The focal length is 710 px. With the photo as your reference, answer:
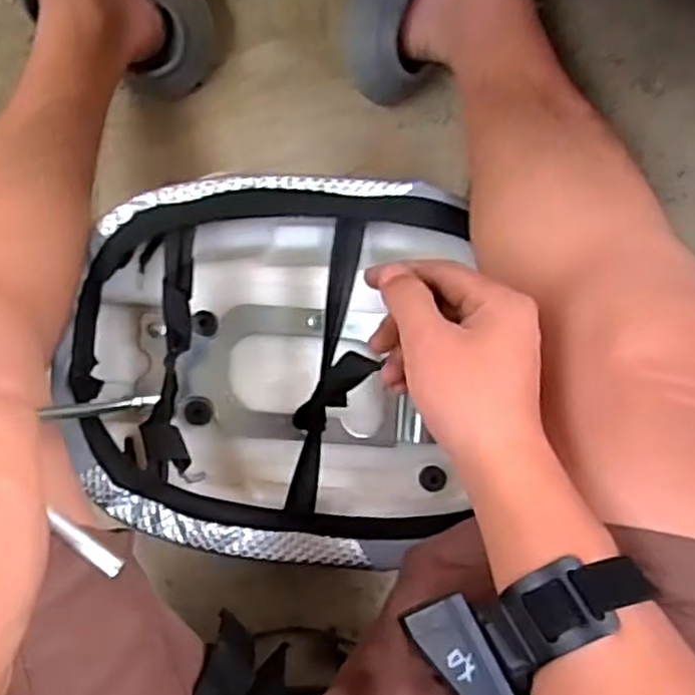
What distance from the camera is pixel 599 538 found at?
326 mm

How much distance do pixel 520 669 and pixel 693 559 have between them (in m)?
0.102

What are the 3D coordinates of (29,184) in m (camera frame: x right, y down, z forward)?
(-0.213, -0.108, 0.463)

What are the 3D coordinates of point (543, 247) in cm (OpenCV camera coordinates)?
(11.0, -5.5, 46.0)

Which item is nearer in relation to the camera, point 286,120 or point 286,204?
point 286,204

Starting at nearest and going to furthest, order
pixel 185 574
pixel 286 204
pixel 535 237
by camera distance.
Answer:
pixel 535 237, pixel 286 204, pixel 185 574

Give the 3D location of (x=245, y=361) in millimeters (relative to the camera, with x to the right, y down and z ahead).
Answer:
(-81, 12, 542)

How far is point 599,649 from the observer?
0.299 meters

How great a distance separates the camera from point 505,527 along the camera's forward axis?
1.099ft

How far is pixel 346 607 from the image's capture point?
0.627 meters

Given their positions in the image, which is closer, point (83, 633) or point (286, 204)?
point (83, 633)

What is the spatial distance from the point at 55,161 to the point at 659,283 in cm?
38.2

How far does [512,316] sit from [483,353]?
28 mm

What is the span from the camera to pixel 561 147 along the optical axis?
19.59 inches

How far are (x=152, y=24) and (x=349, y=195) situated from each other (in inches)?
9.90

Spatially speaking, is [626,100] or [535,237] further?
[626,100]

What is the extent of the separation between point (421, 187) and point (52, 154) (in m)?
0.258

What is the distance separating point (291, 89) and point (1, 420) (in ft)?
1.693

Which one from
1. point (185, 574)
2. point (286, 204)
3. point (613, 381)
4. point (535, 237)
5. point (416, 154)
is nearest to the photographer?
point (613, 381)

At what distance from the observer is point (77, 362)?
0.479 m

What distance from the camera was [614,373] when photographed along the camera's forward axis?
0.385 meters

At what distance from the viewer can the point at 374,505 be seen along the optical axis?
0.523 metres

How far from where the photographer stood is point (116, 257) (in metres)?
0.494
